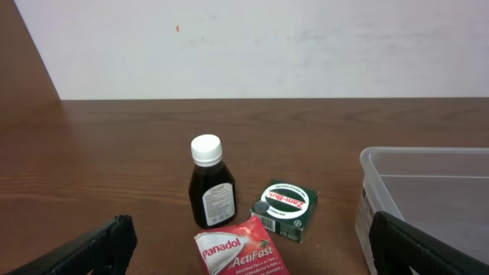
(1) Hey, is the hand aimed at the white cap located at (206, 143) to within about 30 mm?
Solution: no
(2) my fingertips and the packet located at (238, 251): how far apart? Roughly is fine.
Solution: 149 mm
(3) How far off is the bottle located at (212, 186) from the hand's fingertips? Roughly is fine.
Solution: 167 mm
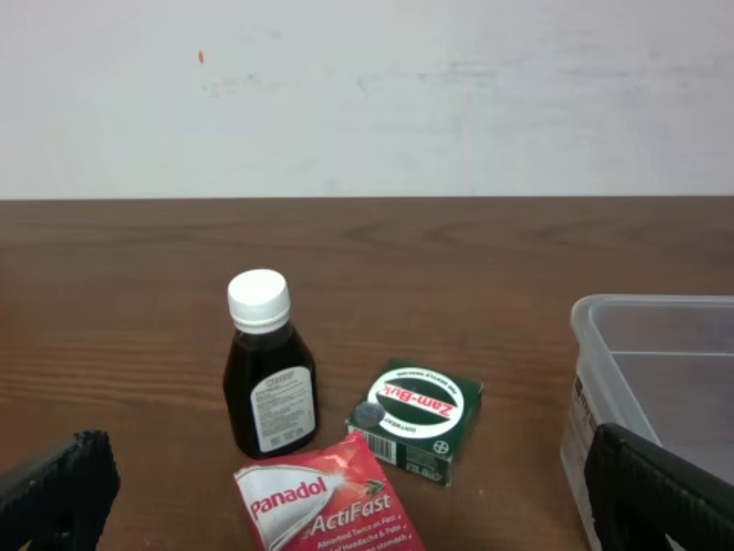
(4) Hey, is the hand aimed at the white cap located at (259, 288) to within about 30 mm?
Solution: no
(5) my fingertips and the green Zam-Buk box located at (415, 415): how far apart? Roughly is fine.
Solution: 197 mm
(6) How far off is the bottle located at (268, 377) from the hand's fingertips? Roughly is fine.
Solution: 167 mm
